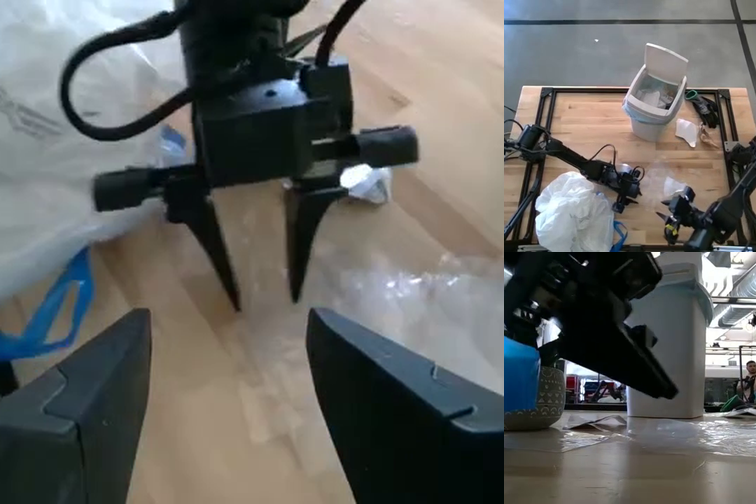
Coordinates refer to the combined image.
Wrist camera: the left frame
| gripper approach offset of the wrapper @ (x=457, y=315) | 17.6 cm |
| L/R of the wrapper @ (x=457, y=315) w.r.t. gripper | right |
